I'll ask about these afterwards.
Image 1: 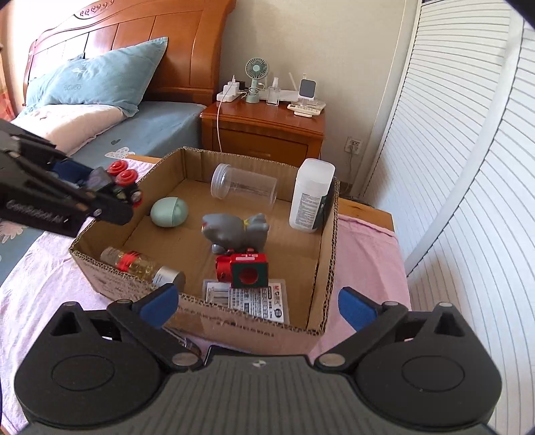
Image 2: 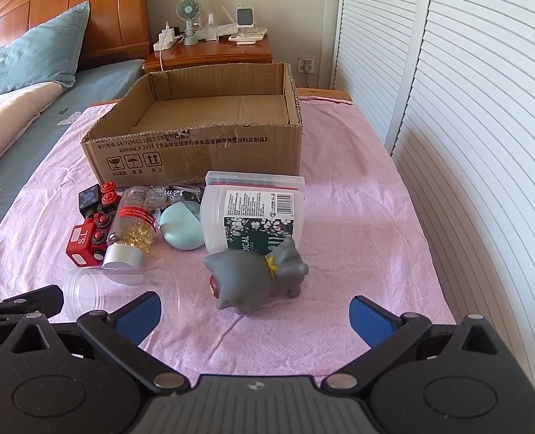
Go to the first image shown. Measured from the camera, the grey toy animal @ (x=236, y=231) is 27 centimeters away.
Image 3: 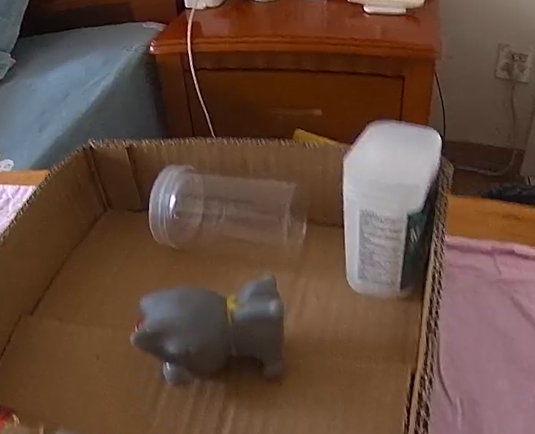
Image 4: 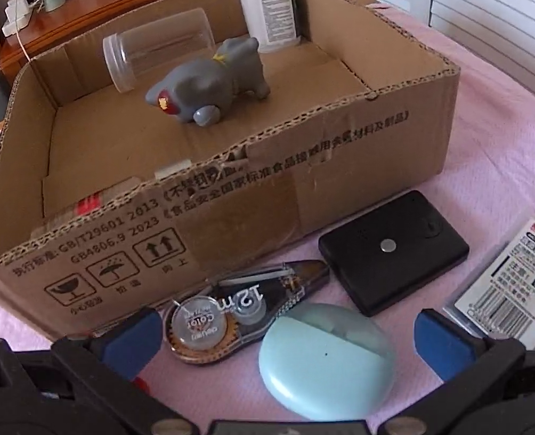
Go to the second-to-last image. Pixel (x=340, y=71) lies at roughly 88 centimeters from the camera.
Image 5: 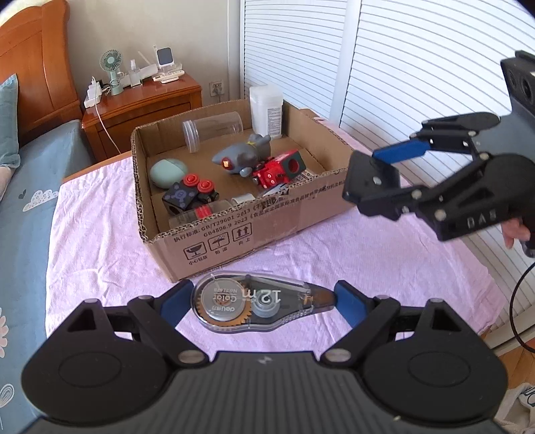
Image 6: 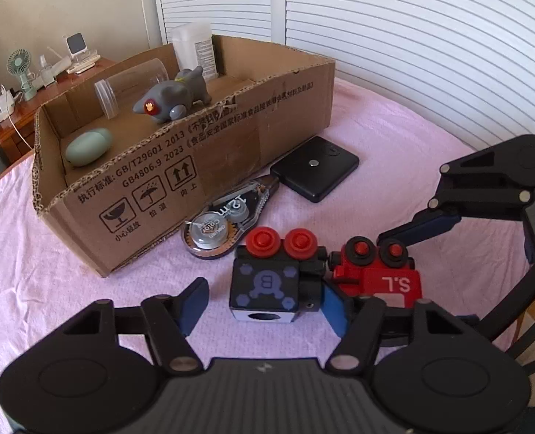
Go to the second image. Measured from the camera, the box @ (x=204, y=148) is 30 centimeters away.
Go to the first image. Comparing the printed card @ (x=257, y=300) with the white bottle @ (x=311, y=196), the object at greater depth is the white bottle.
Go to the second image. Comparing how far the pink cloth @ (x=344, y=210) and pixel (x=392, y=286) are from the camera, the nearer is pixel (x=392, y=286).
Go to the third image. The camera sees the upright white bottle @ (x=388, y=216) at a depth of 28 centimeters.
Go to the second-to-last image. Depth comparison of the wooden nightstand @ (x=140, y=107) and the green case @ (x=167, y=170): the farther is the wooden nightstand.
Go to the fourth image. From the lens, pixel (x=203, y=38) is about 31 centimeters away.
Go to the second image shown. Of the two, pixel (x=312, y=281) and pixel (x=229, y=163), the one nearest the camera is pixel (x=312, y=281).
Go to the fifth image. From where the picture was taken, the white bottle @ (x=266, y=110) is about 36 centimeters away.
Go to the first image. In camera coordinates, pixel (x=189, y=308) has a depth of 19 centimeters.
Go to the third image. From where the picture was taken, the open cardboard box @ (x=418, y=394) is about 19 centimeters away.
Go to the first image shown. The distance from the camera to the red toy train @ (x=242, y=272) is 23 centimeters.
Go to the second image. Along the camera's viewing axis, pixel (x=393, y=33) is 67 centimeters out.
